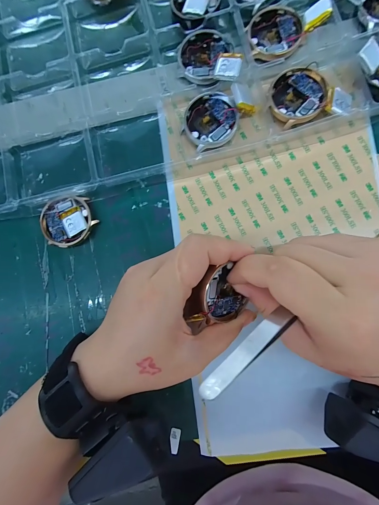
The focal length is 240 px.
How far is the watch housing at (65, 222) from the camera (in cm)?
21.0
